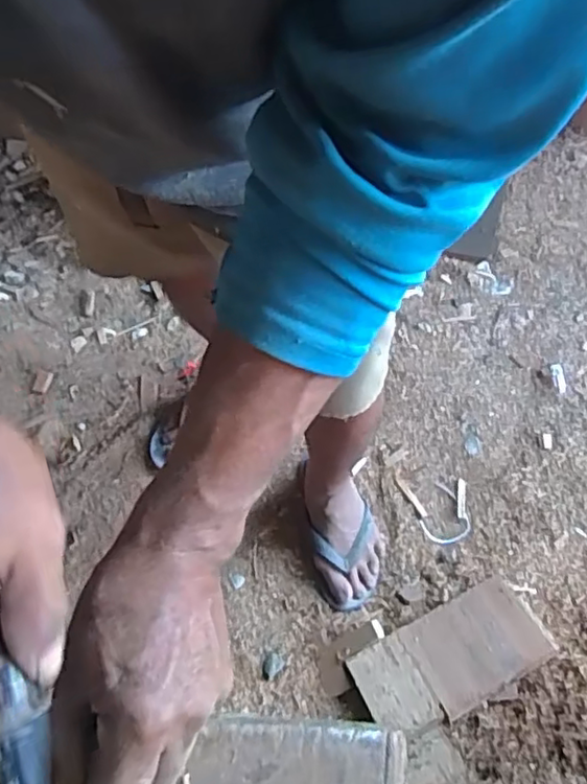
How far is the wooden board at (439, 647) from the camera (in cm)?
93.4
